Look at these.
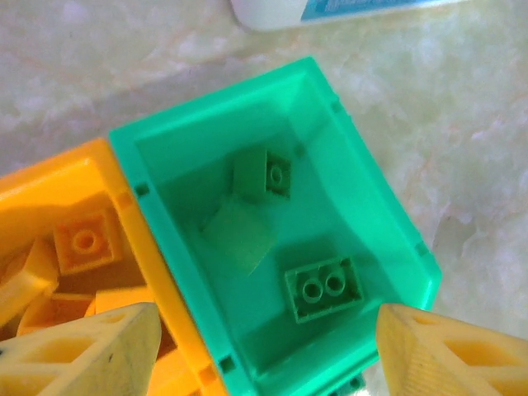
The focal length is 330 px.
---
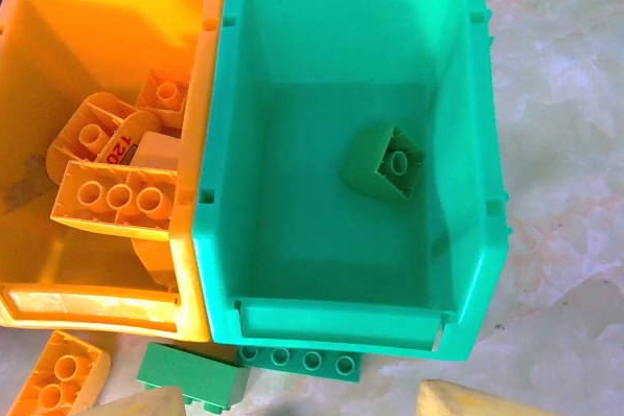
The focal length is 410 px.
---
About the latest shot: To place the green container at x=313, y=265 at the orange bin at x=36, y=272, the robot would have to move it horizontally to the left in the image.
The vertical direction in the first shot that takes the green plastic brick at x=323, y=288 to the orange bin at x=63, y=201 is up.
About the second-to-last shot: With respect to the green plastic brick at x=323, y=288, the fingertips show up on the left side of the frame.
